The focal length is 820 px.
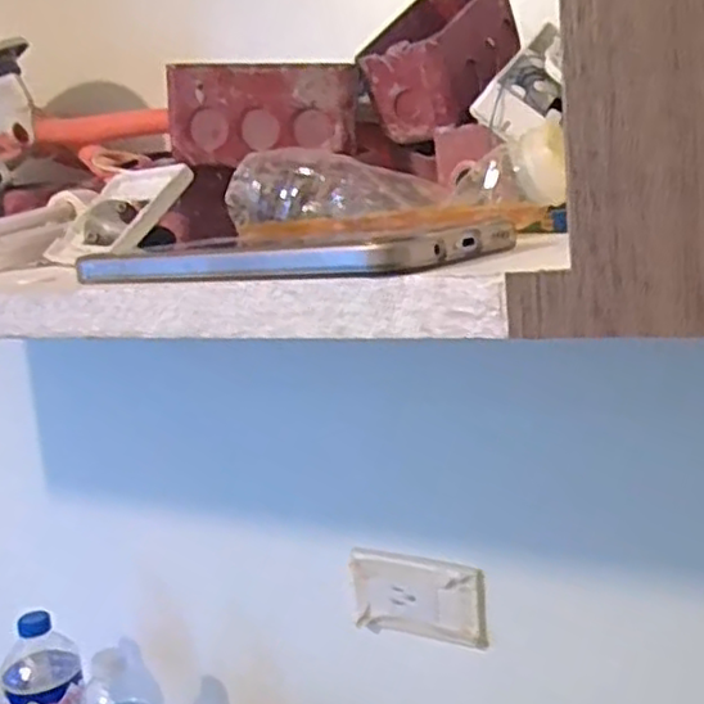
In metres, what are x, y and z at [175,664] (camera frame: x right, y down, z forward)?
(-0.193, 0.342, 0.900)

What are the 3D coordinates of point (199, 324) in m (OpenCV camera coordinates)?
(-0.053, -0.010, 0.281)

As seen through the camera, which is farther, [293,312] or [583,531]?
[583,531]

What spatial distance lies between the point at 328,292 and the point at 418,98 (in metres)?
0.211

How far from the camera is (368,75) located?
425 millimetres

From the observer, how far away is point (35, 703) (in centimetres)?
79.7

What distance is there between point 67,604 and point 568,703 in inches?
41.28

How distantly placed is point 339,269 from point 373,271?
1.2 centimetres

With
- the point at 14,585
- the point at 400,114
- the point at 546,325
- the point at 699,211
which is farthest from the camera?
the point at 14,585

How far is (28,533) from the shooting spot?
1554 millimetres

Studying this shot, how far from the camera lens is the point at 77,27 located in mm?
847

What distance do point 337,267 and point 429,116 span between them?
207 mm

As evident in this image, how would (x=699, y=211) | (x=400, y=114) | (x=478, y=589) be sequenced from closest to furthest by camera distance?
1. (x=699, y=211)
2. (x=400, y=114)
3. (x=478, y=589)

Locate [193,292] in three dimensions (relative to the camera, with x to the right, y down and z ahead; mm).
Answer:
(-55, -21, 280)

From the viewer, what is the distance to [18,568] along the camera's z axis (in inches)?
61.66

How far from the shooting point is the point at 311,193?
38.4 cm

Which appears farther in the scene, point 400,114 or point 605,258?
point 400,114

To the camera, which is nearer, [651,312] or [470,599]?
[651,312]

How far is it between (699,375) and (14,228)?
26.31 inches

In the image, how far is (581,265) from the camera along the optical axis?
0.211 m

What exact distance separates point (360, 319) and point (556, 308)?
6.0 centimetres

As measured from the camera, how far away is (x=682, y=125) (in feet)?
0.633

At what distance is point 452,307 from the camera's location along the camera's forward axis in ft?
0.771
